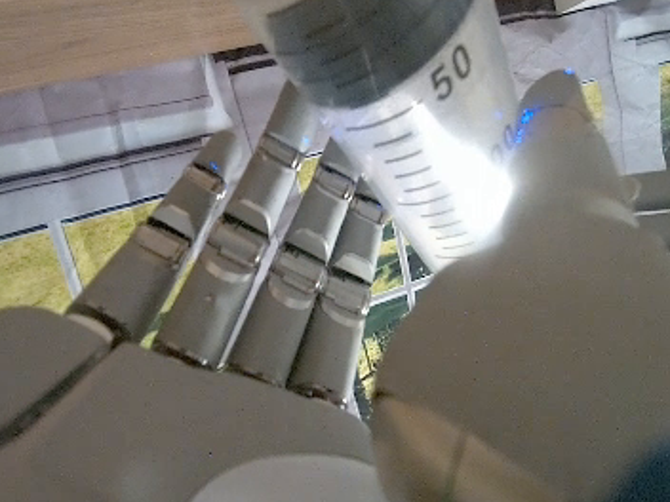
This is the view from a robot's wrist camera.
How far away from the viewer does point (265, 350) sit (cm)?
Its depth is about 10.1 centimetres.
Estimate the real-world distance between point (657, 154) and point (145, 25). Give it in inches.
approx 33.1 inches
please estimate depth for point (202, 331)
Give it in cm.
About 9.5 centimetres from the camera.
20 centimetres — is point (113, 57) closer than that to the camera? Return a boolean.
false
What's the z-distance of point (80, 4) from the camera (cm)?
Somewhere near 31.5 centimetres.
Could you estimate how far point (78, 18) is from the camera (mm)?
Point (78, 18) sits about 331 millimetres away.
